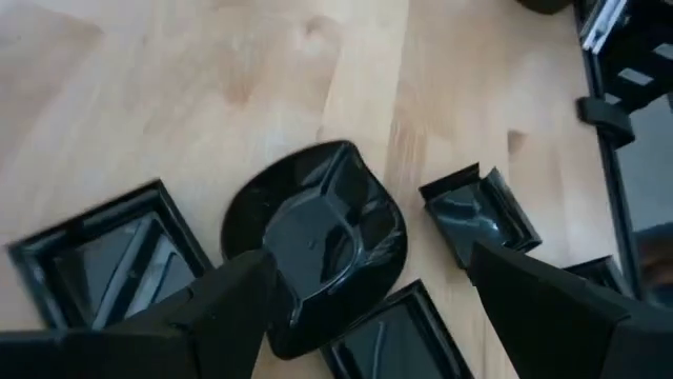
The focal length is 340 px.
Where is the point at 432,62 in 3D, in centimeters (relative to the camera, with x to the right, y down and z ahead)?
(6.8, -9.5, 24.6)

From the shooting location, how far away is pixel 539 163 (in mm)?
237

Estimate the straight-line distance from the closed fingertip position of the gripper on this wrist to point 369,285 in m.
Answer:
0.045

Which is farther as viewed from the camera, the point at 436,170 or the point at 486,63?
the point at 486,63

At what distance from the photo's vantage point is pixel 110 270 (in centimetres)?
14.1

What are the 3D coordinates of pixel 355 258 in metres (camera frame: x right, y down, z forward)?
(0.007, 0.028, 0.149)

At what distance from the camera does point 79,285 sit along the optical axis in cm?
13.5

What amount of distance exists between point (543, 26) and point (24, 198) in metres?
0.383

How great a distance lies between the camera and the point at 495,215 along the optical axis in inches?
7.60

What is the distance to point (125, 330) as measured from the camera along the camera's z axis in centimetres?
5.3

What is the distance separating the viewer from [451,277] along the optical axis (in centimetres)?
18.8

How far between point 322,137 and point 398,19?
0.124m

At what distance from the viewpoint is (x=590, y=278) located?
196mm

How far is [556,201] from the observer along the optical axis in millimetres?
228

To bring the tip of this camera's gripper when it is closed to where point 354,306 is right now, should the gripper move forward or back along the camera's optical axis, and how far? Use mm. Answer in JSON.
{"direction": "forward", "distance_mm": 36}

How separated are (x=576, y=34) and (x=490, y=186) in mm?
220

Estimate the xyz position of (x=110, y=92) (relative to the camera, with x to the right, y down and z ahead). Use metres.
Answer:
(-0.120, -0.053, 0.176)

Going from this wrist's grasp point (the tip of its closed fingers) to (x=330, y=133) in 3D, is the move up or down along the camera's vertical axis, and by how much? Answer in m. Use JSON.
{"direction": "up", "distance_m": 0.055}

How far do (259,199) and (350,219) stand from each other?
0.043 m

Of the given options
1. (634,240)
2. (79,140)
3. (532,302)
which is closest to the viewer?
(532,302)

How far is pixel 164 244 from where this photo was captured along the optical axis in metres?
0.150

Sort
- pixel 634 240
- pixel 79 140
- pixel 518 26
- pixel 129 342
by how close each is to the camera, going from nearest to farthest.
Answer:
pixel 129 342 → pixel 79 140 → pixel 634 240 → pixel 518 26

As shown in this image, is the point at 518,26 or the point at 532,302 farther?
the point at 518,26

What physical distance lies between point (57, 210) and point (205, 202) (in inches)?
2.46

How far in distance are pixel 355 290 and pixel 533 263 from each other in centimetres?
7.9

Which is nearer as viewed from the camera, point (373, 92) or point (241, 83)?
point (241, 83)

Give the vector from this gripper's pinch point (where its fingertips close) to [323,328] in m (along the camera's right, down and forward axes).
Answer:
(-0.017, 0.037, 0.031)
